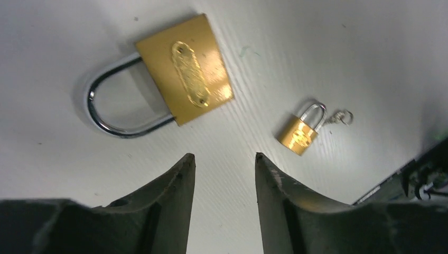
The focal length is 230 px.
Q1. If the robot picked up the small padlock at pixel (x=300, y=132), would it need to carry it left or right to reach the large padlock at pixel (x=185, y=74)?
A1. Left.

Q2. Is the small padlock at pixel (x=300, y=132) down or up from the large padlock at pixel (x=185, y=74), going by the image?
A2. Down.

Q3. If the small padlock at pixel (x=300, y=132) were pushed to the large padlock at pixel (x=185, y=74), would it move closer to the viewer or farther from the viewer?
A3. Closer.

